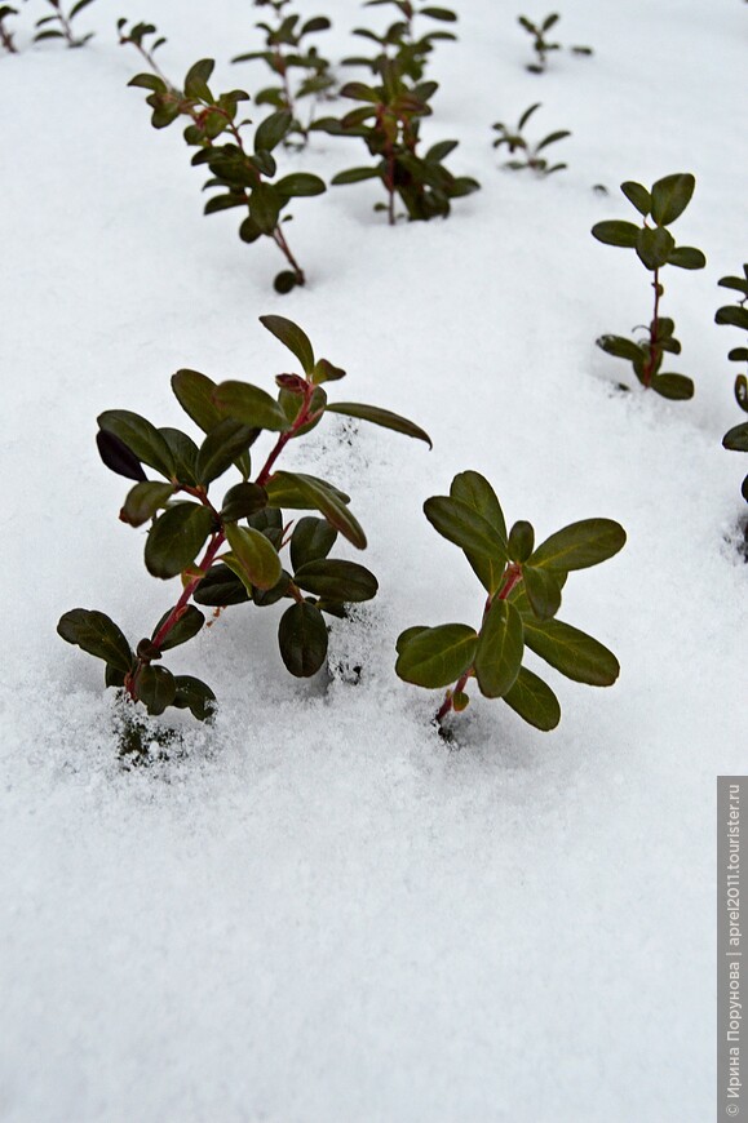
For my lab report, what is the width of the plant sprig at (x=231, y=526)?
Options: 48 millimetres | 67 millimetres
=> 67 millimetres
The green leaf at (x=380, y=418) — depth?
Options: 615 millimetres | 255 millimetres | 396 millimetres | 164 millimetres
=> 255 millimetres
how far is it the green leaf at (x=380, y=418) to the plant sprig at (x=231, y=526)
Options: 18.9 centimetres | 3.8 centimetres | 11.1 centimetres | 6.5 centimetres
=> 3.8 centimetres
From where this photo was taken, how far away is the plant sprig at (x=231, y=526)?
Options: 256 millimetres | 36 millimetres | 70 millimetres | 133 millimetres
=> 256 millimetres
